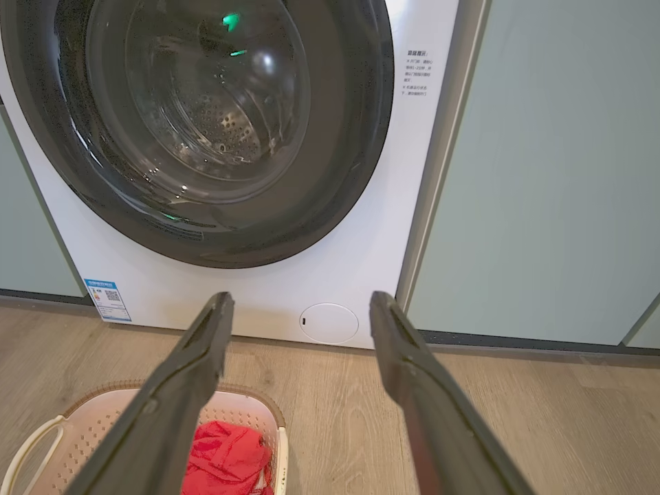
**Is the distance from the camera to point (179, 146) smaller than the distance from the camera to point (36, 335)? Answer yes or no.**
yes

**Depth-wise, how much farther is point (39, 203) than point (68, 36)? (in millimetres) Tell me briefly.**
Point (39, 203) is farther by 160 mm.

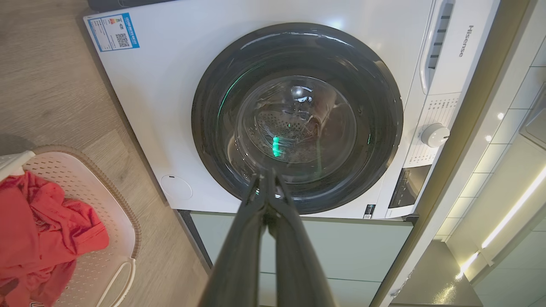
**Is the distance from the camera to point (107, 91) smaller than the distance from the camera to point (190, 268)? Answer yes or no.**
yes

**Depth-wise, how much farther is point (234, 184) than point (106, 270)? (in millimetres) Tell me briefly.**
Point (234, 184) is farther by 184 mm.

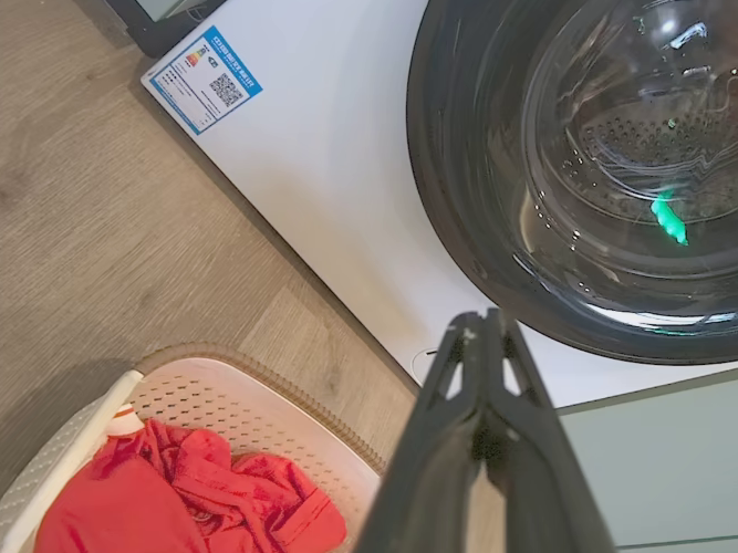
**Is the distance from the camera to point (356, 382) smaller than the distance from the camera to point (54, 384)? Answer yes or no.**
no

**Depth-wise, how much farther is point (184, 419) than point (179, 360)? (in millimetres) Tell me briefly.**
Point (184, 419) is farther by 102 mm.

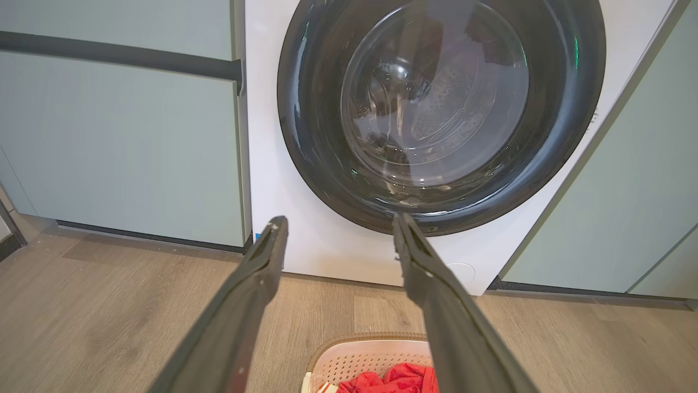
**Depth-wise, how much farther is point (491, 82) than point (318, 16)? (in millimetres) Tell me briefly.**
Point (491, 82) is farther by 79 mm.

